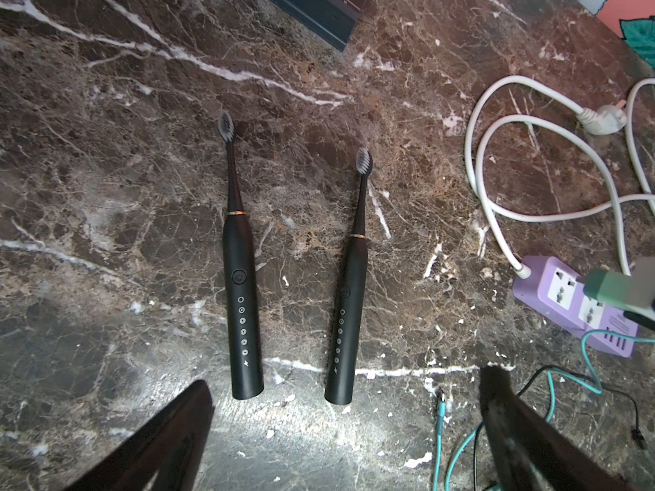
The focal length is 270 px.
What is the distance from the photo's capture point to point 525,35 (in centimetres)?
32.1

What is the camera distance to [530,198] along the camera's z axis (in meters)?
0.32

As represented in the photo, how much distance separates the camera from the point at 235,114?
0.24 m

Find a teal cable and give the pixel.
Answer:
(441, 408)

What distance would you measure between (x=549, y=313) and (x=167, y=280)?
38.3 cm

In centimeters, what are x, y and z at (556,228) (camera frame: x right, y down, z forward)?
(28.4, -2.0, 32.3)

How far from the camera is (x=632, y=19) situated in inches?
14.45

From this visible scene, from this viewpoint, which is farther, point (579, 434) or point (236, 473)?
point (579, 434)

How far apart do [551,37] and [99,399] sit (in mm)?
591

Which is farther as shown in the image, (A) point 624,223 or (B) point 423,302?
(A) point 624,223

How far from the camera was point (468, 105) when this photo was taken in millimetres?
299

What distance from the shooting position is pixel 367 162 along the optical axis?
249 mm

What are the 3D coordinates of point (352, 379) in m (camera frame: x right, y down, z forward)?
(0.022, 0.107, 0.238)

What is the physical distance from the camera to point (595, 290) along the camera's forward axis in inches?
9.28

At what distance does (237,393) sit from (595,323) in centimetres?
37.7

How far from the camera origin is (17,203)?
21.0 cm

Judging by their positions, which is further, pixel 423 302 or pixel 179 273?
pixel 423 302

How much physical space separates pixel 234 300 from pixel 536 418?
194mm
